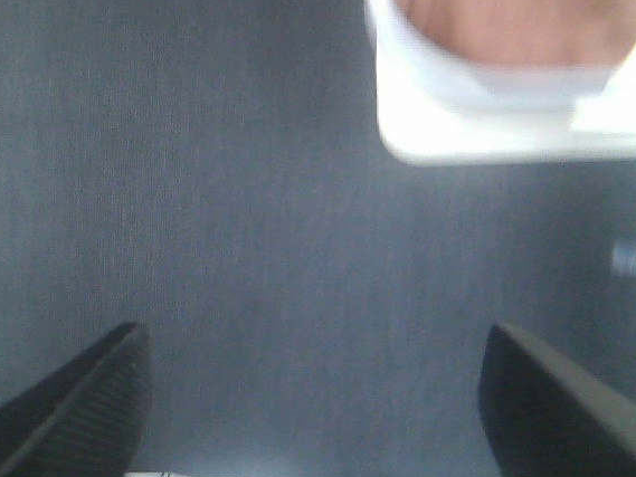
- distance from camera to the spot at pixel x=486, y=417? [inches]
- Depth: 4.7 inches.
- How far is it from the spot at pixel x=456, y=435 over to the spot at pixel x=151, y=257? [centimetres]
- Around 25.3 centimetres, point to point.
